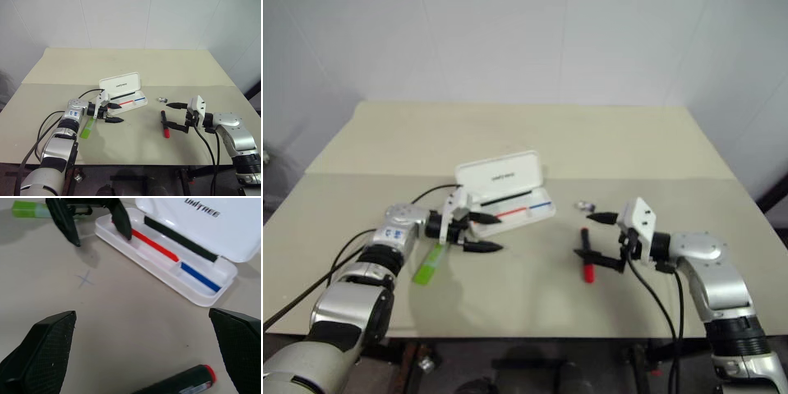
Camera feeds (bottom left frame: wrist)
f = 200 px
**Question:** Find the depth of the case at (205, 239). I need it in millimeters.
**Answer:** I'd say 270 mm.

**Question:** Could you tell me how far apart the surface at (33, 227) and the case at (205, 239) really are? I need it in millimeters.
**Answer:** Approximately 250 mm.

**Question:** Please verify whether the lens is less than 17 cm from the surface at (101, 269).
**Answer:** no

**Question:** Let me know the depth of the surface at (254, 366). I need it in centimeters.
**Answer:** Roughly 6.7 cm.

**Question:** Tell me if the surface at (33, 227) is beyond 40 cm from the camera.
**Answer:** no

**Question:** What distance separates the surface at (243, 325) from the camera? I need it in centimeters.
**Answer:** I'd say 7.5 cm.

